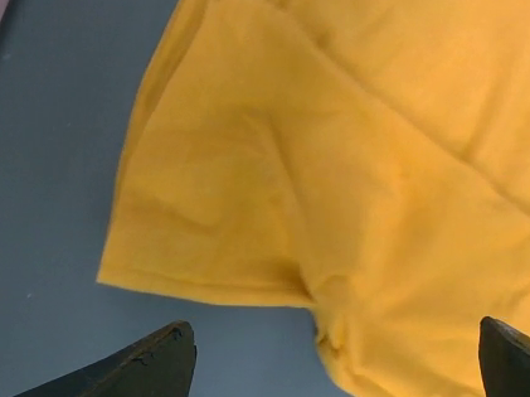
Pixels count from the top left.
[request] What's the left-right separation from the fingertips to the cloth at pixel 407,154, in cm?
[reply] right 3.1
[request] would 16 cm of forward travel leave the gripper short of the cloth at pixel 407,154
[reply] no
